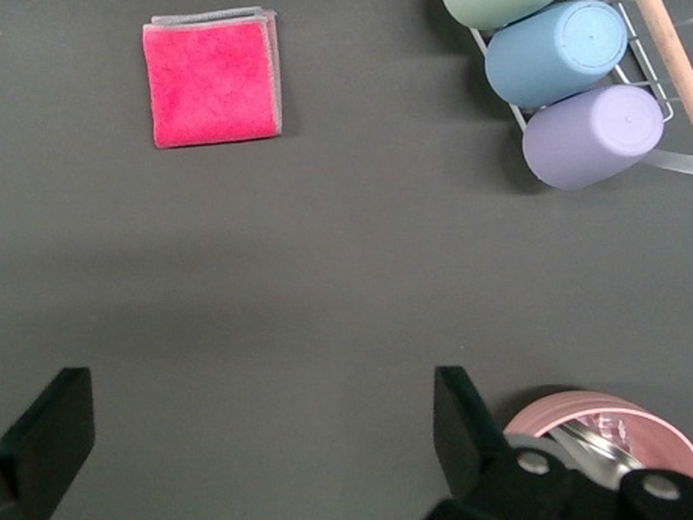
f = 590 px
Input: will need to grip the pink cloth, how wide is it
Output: 11.9 cm
